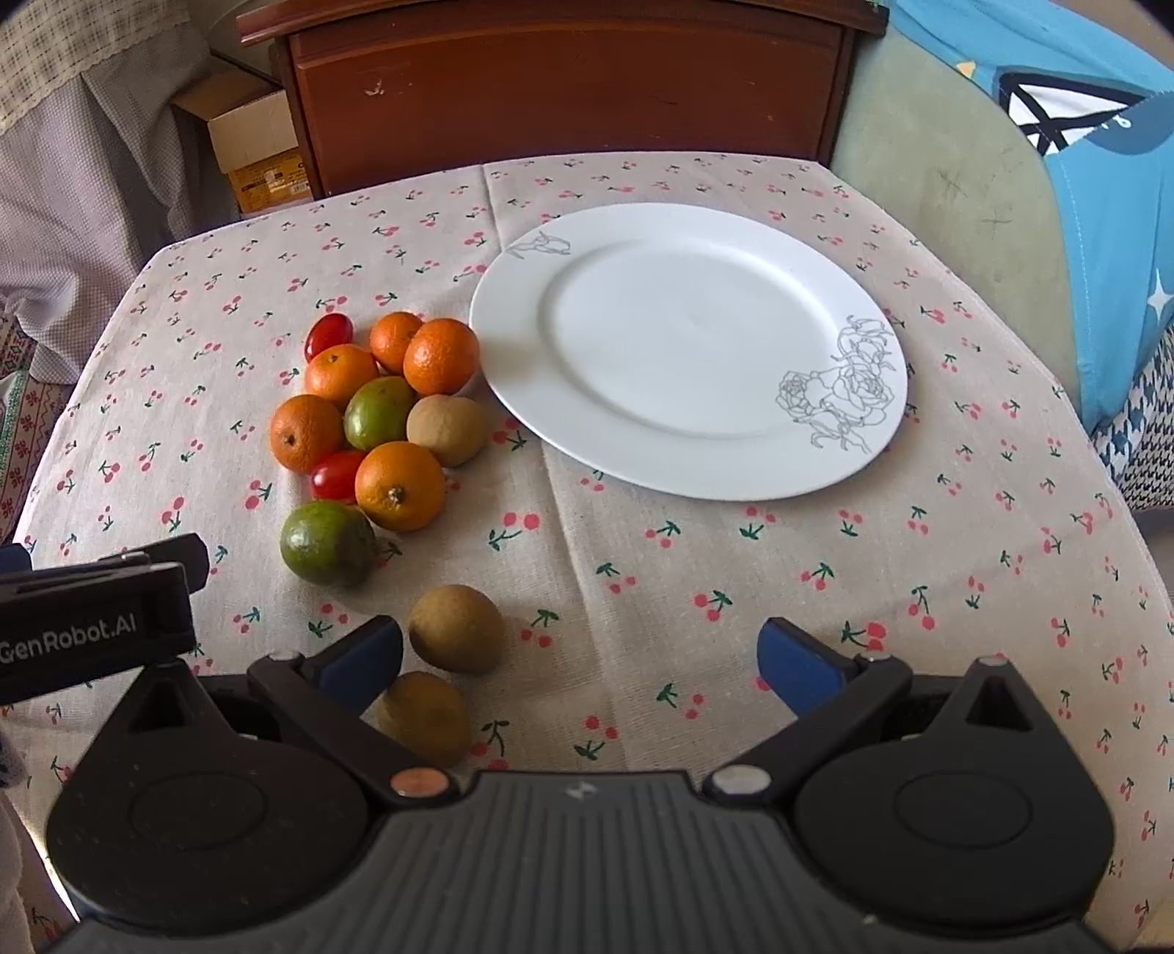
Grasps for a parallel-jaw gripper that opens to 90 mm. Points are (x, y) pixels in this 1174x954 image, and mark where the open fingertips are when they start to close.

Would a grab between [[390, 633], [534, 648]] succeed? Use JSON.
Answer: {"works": true}

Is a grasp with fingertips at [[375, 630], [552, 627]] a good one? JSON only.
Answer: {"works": true}

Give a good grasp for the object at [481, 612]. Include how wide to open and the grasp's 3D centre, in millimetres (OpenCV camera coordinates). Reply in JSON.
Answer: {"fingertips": [[373, 633], [553, 636]], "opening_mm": 57, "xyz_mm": [-36, 43, 160]}

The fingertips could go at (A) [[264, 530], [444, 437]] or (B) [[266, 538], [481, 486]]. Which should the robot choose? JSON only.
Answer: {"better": "B", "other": "slips"}

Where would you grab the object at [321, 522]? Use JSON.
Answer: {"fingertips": [[276, 578], [469, 481]]}

